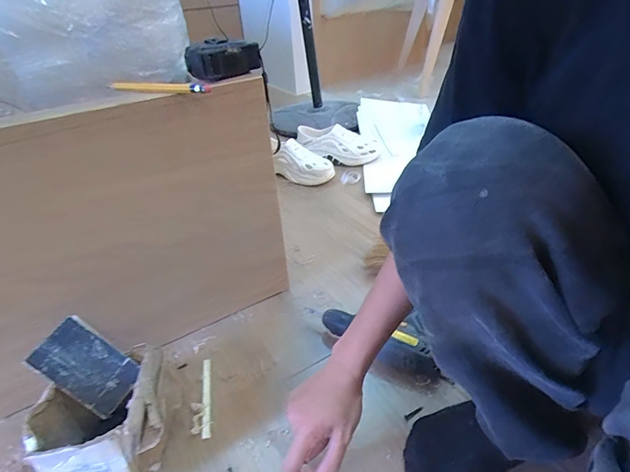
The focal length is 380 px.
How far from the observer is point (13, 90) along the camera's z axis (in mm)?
432

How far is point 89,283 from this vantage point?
0.507 meters

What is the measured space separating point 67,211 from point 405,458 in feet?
1.630

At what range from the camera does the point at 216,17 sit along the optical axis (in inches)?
78.61

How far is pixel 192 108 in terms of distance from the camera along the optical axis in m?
0.466

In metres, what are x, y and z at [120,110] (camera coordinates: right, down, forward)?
(-0.217, -0.140, 0.427)

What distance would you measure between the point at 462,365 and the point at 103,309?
47.7 cm

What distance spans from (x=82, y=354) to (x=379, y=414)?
1.269 ft

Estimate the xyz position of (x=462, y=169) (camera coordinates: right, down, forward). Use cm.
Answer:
(7.4, -3.3, 19.3)

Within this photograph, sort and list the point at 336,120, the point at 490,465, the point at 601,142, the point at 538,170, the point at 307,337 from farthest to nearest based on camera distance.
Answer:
1. the point at 336,120
2. the point at 307,337
3. the point at 490,465
4. the point at 601,142
5. the point at 538,170

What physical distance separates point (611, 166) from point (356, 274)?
0.551 meters

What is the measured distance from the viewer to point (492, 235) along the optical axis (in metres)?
0.183

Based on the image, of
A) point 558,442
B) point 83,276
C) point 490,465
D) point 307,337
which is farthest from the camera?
point 307,337

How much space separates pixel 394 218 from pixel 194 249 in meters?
0.414

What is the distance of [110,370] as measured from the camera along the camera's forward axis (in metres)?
0.473

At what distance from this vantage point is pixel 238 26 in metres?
2.212

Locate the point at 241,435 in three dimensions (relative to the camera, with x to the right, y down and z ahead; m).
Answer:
(-0.096, 0.259, 0.495)

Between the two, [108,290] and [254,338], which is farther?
[254,338]

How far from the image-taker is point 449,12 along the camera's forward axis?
4.966 feet

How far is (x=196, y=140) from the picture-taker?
49.1cm

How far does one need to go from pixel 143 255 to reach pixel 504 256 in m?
0.480

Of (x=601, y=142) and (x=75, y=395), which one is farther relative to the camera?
(x=75, y=395)

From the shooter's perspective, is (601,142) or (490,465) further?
(490,465)
